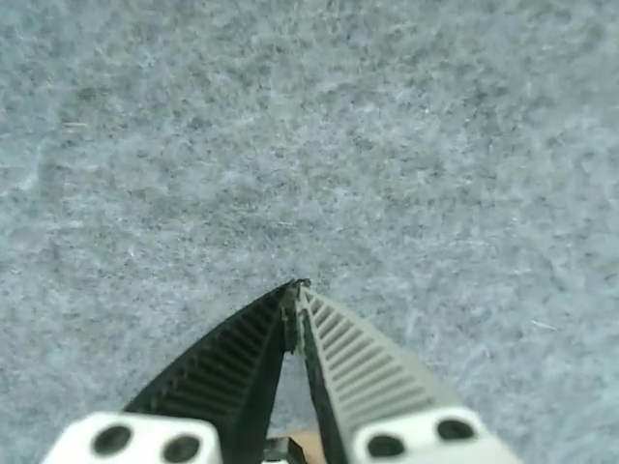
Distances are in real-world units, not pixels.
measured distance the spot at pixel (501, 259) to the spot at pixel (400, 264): 29 millimetres
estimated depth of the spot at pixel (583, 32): 103 millimetres
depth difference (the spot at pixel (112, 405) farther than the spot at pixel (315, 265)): 25 millimetres
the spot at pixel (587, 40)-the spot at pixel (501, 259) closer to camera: The spot at pixel (587, 40)
